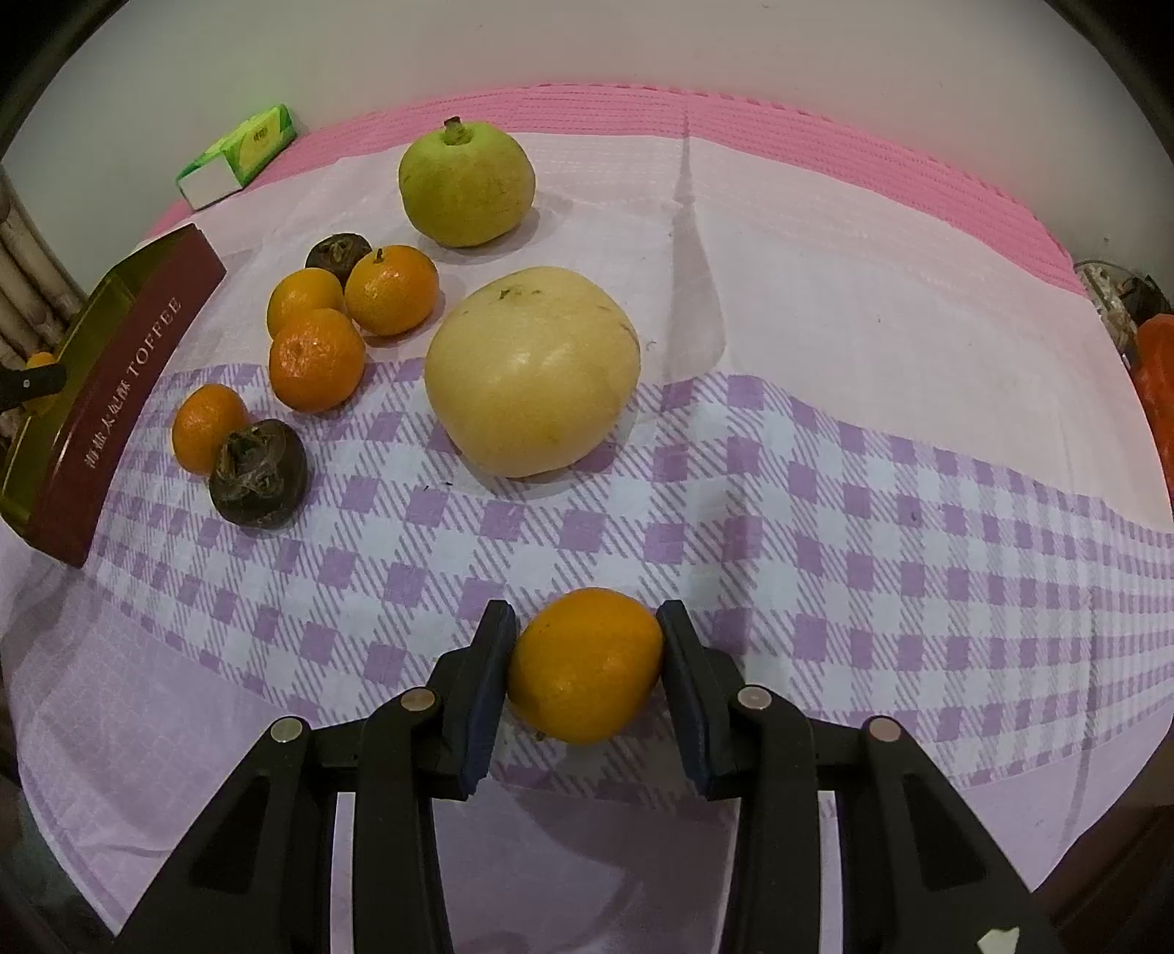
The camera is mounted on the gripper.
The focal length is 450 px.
the pale yellow round melon near (532, 369) width: 6.1 cm.
the dark fruit near (258, 481) / the pale yellow round melon near (532, 369) distance: 10.3 cm.
range to the pale yellow round melon near (532, 369): 11.0 cm.
viewer distance to the green apple near (467, 177): 15.2 cm.
